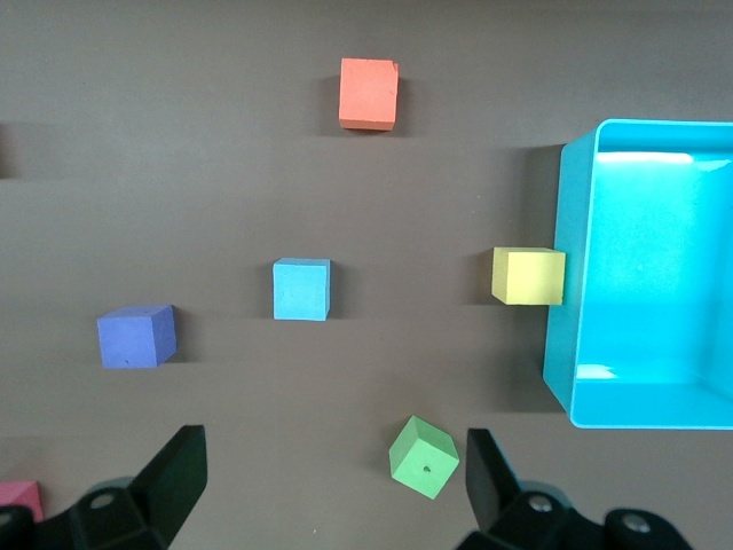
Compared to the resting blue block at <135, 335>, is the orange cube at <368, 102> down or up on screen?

Up.

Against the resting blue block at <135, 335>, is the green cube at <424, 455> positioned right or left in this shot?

Right.

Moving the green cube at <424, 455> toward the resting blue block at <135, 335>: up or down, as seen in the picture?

Up.

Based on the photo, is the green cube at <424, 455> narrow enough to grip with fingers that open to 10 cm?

Yes.

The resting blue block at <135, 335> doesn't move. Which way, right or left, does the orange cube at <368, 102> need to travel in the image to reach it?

Left.

